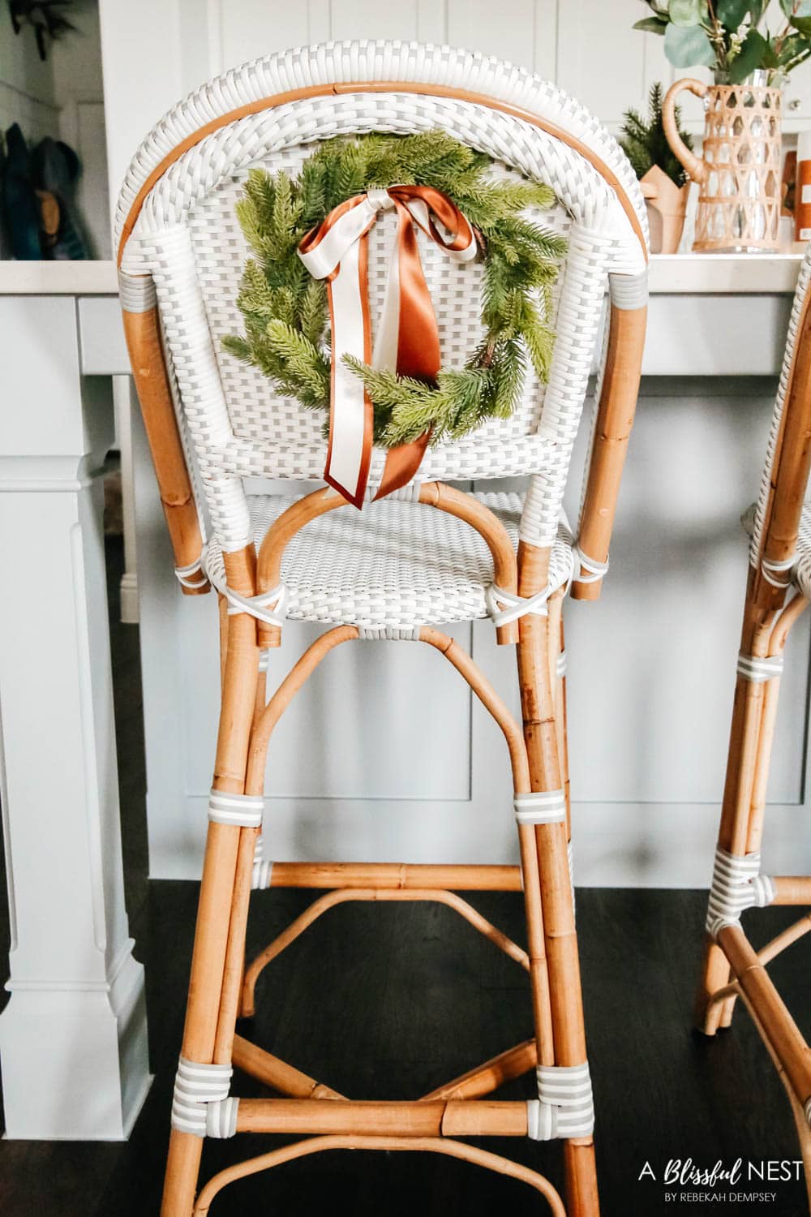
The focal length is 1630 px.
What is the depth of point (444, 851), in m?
2.722
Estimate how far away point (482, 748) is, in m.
2.665
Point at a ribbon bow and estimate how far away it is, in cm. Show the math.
Pixel: (396, 320)
Edges: (357, 505), (396, 187)
Size in the image = √((396 - 357)² + (505 - 187)²) = 320 px
Physical size ≈ 28.5 cm
Depth = focal length × physical size / size in the image = 1630 × 28.5 / 320 = 145.2 cm
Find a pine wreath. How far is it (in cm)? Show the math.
Pixel: (306, 303)
Edges: (250, 245), (548, 318)
Size in the image = √((548 - 250)² + (318 - 245)²) = 307 px
Physical size ≈ 27.6 cm
Depth = focal length × physical size / size in the image = 1630 × 27.6 / 307 = 146.5 cm
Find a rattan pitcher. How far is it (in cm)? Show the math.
Pixel: (733, 163)
Edges: (727, 84), (740, 252)
Size in the image = √((740 - 727)² + (252 - 84)²) = 169 px
Physical size ≈ 23.3 cm
Depth = focal length × physical size / size in the image = 1630 × 23.3 / 169 = 224.7 cm
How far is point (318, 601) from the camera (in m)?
1.695
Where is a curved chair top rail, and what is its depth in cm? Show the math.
Pixel: (286, 129)
Edges: (126, 280), (641, 275)
Size in the image = √((641 - 126)² + (280 - 275)²) = 515 px
Physical size ≈ 47.3 cm
Depth = focal length × physical size / size in the image = 1630 × 47.3 / 515 = 149.7 cm
